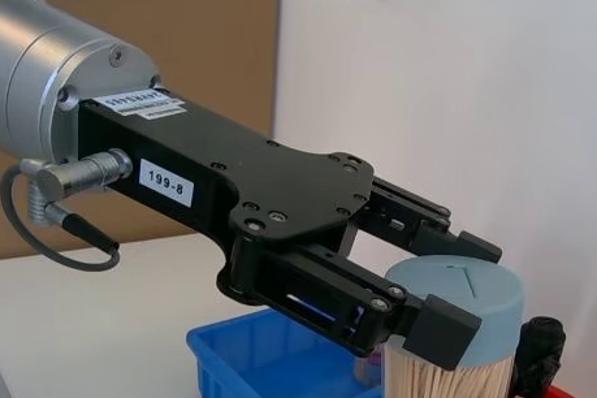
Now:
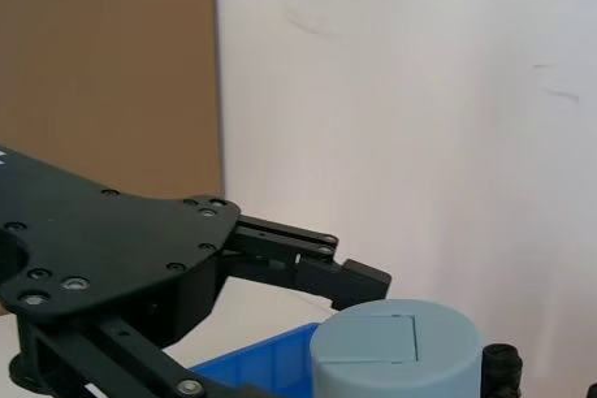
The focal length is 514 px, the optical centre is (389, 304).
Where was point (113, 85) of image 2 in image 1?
[183, 33]
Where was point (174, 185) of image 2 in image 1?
hidden
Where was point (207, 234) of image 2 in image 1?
[357, 187]
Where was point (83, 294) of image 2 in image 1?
[287, 225]
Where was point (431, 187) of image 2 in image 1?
[486, 162]
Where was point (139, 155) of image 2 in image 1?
hidden
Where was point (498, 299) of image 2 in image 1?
[540, 277]
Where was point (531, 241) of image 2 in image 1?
[580, 223]
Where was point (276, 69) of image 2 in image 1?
[341, 31]
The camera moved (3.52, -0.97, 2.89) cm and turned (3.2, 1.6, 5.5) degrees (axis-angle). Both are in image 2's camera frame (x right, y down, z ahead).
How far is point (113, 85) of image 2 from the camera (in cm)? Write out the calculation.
Match in image 1: (183, 33)
Lens distortion: small
Without the rotation = (183, 33) rotated by (-3.2, -1.6, -5.5) degrees = (148, 87)
Parallax in x = 148 - 113 = 35 px
Pixels from centre = 148 - 389 = -241 px
Depth = (focal length * move right - pixels from centre * move ahead) / parallax = (514 * 3.52 - (-241) * 2.89) / 35 = (1809.28 - (-696.49)) / 35 = 2505.77 / 35 = 71.6 cm
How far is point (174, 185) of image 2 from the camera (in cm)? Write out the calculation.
Match in image 1: hidden, so can't triangulate
Depth by eye: about 82.3 cm
